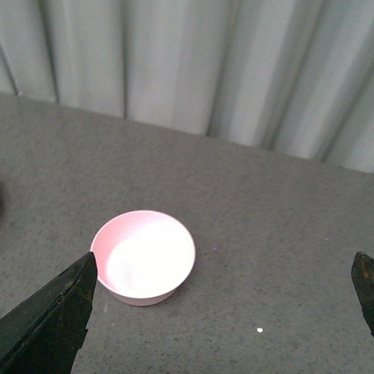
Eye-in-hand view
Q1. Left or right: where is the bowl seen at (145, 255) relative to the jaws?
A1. Looks like left.

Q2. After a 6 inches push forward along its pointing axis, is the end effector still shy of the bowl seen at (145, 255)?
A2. Yes

